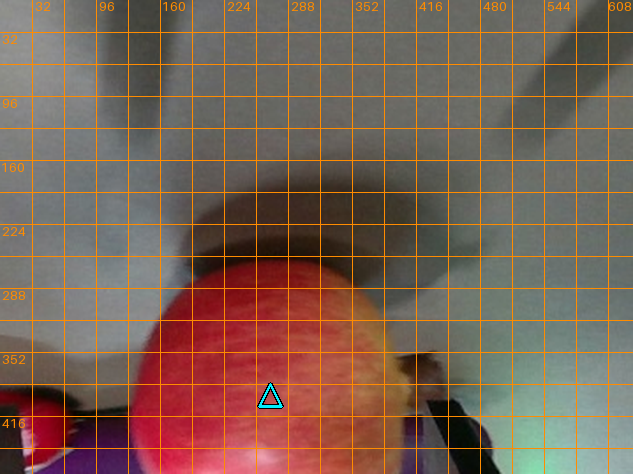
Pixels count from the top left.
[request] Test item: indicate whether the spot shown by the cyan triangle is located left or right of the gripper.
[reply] Right!
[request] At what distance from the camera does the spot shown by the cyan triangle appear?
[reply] The camera is 0.165m from the spot shown by the cyan triangle.
